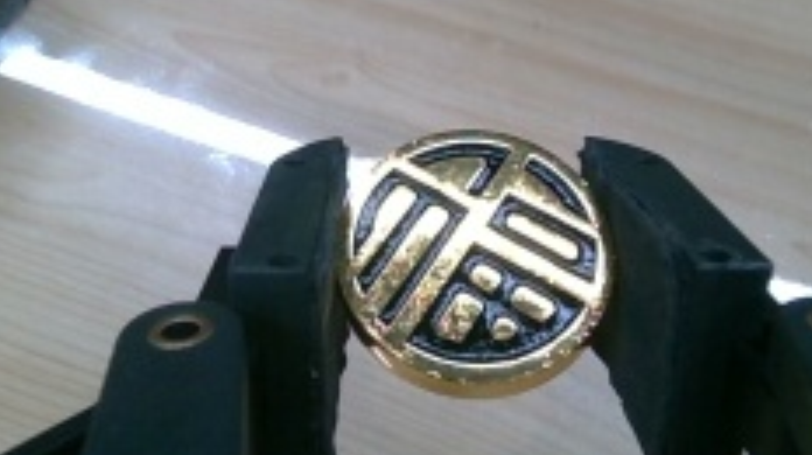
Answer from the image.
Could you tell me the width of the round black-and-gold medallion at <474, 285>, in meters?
0.029 m.
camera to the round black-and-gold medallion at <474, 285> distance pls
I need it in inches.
3.4 in.
